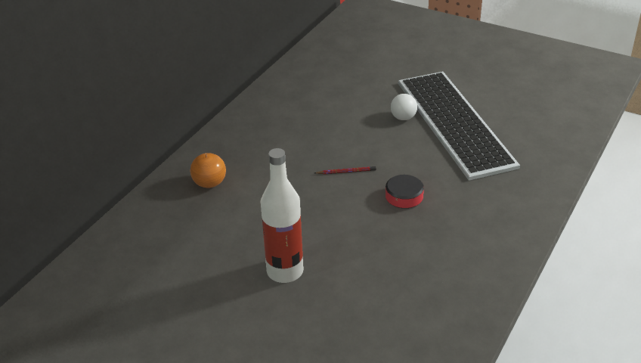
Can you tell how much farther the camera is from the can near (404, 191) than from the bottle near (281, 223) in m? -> 0.26 m
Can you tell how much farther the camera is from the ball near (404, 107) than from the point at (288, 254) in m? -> 0.43 m
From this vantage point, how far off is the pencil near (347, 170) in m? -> 2.04 m
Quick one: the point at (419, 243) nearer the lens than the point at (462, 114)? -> yes
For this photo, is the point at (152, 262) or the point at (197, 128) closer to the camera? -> the point at (152, 262)
